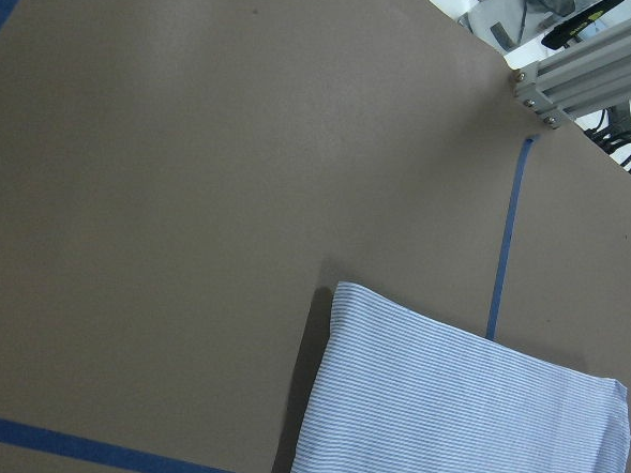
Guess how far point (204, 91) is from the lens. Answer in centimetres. around 31.2 cm
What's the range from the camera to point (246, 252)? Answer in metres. around 0.312 m
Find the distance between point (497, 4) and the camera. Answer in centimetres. around 56.1 cm
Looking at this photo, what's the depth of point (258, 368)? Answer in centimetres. around 30.5 cm
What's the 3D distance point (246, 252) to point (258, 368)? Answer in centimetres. around 7.2 cm
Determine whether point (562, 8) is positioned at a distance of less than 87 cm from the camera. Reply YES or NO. YES
